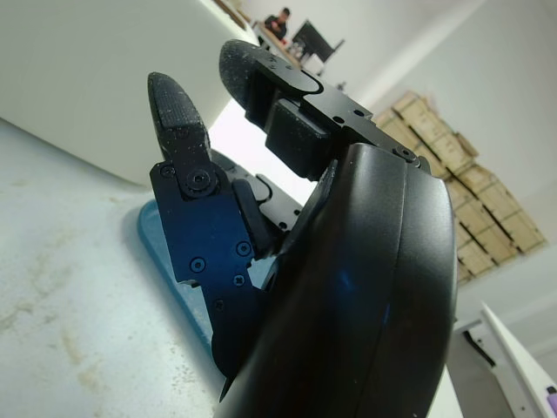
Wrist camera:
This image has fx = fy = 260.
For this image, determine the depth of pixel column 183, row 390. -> 14.1 centimeters
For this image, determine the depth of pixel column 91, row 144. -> 17.9 centimeters
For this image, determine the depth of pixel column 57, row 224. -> 15.0 centimeters
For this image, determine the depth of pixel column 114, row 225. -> 17.2 centimeters
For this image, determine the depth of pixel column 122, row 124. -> 17.5 centimeters
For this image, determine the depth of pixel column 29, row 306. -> 12.0 centimeters
